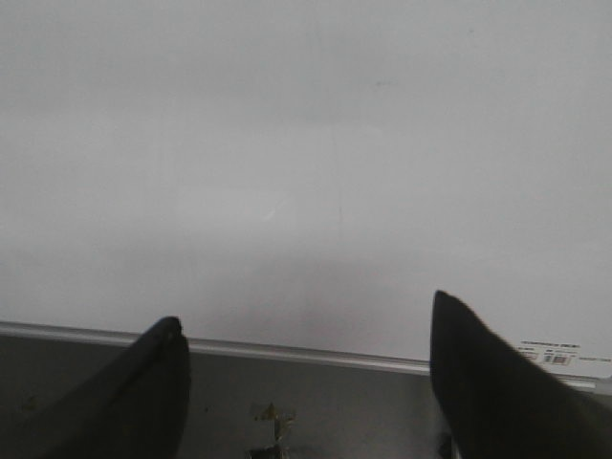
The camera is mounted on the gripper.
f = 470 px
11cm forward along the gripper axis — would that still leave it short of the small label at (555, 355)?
yes

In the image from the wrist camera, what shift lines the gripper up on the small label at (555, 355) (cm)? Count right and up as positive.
(20.2, -17.1)

